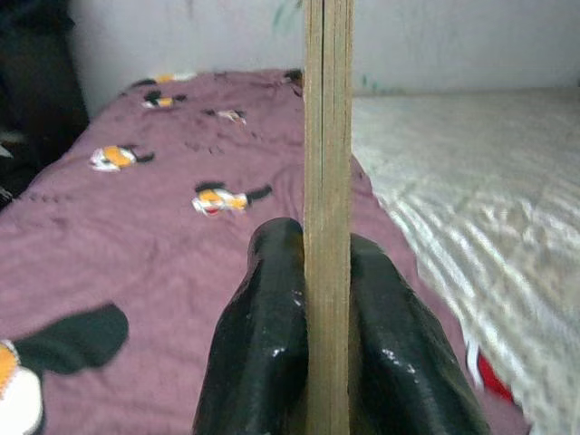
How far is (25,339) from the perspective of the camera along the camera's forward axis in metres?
0.353

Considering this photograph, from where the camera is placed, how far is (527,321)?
1.298 feet

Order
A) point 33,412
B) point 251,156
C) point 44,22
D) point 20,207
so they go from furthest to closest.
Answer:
1. point 44,22
2. point 251,156
3. point 20,207
4. point 33,412

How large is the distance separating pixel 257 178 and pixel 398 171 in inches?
11.36

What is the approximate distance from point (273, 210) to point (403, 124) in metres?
0.622

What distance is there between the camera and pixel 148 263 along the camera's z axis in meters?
0.464

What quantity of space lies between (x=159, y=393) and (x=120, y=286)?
0.167m

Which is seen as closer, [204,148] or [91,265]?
[91,265]

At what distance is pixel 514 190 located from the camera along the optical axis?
26.13 inches

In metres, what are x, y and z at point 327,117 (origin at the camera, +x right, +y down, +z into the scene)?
(0.007, -0.018, 0.068)

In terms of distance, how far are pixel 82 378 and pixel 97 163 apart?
543mm

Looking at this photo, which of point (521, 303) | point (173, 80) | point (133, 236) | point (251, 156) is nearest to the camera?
point (521, 303)

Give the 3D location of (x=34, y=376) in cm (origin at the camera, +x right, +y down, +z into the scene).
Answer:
(-22.5, 14.0, 31.9)

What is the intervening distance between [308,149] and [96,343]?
1.200 ft

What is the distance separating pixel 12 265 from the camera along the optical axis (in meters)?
0.463

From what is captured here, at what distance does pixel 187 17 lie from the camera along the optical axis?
3.799ft

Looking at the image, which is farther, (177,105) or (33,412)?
(177,105)

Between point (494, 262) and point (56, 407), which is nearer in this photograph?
point (56, 407)

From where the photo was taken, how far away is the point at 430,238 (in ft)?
1.761

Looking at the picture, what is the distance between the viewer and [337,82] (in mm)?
69

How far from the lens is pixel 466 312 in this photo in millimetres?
410

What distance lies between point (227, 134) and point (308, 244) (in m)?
0.836

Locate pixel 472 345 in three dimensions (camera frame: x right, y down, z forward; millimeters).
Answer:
(170, 122, 343)
